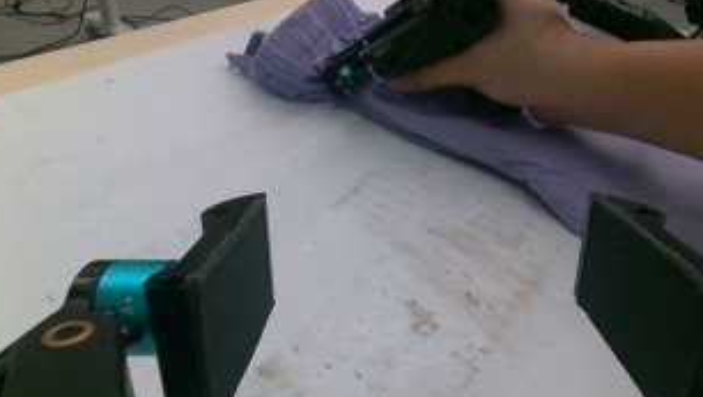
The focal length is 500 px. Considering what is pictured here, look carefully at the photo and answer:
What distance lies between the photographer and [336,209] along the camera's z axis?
297mm

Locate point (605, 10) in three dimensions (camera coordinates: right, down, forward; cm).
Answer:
(17.2, -12.8, 33.3)

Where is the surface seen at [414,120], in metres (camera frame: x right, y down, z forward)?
(0.046, -0.056, 0.358)

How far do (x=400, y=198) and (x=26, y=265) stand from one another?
20.0 cm

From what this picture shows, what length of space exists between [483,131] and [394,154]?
6.7 cm

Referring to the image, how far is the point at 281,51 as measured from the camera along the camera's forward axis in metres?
0.389

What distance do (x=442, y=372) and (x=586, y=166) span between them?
198 millimetres

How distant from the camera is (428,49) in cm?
32.8

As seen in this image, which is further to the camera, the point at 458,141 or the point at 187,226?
the point at 458,141

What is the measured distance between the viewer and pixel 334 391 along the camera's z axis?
0.206 meters

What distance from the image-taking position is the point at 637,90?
0.286 m

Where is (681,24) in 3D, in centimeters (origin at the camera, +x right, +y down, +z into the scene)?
(170.5, -90.4, 250.3)

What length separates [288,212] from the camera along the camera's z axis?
0.955 feet

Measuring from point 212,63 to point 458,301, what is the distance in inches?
11.79

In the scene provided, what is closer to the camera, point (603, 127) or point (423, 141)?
point (603, 127)

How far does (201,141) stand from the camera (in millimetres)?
340

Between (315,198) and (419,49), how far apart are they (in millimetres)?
121

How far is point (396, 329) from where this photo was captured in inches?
9.14

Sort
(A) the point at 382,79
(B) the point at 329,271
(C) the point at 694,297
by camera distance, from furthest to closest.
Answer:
1. (A) the point at 382,79
2. (B) the point at 329,271
3. (C) the point at 694,297

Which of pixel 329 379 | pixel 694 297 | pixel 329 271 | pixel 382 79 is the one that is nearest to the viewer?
pixel 694 297

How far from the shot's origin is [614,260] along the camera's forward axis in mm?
95

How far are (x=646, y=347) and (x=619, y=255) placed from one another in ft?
0.059

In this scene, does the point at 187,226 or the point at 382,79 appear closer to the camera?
the point at 187,226
